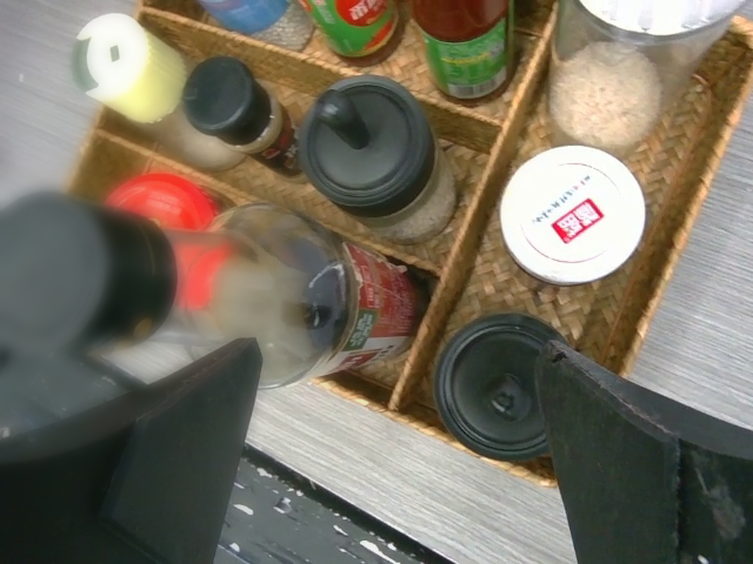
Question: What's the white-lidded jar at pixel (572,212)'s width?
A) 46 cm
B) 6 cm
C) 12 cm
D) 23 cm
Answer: B)

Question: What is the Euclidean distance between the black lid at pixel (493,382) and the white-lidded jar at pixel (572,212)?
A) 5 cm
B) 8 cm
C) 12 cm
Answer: B)

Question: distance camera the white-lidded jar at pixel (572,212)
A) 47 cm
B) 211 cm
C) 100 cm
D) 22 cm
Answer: D)

